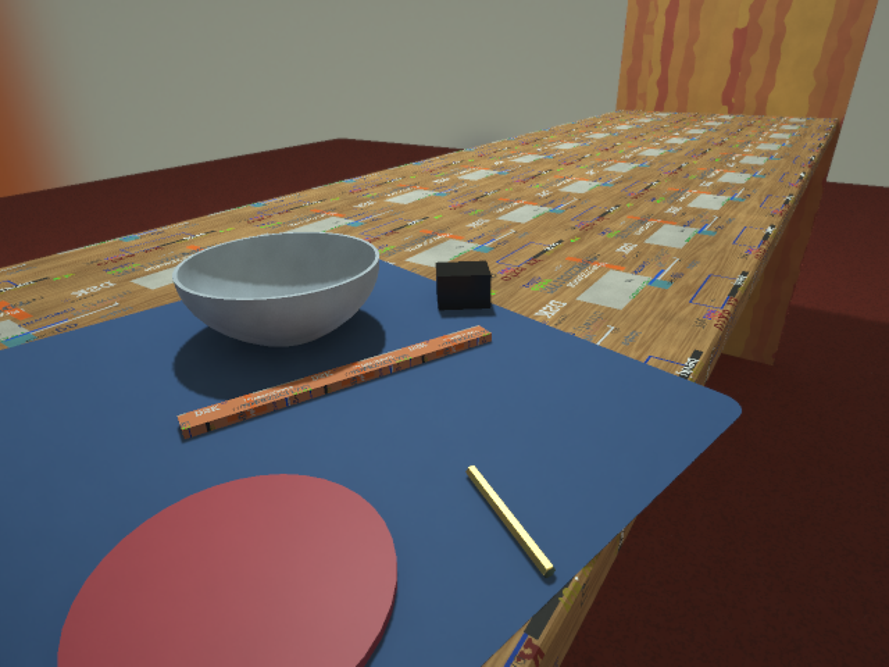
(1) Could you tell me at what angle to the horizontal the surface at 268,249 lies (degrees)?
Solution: Approx. 76 deg
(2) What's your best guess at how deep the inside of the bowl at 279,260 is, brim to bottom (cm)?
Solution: Approx. 4.1 centimetres
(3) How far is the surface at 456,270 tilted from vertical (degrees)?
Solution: Approx. 88 deg
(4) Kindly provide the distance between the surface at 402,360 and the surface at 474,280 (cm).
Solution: Approx. 9.3 centimetres
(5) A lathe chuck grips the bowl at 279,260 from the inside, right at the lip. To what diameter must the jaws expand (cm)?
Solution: Approx. 11.8 centimetres
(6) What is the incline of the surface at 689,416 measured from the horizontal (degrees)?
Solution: Approx. 0 deg
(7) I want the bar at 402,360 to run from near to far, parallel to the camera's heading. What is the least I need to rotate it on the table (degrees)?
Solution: Approx. 58 deg
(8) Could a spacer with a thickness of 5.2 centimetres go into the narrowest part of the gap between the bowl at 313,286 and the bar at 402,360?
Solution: Nope
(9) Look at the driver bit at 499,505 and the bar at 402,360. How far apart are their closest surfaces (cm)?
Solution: Approx. 9.2 centimetres
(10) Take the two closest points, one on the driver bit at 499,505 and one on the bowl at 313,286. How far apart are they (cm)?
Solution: Approx. 12.7 centimetres
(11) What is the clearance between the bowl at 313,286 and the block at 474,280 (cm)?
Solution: Approx. 4.1 centimetres
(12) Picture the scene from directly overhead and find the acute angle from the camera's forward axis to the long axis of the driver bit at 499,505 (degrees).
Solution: Approx. 25 deg
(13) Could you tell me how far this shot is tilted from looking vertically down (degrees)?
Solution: Approx. 63 deg
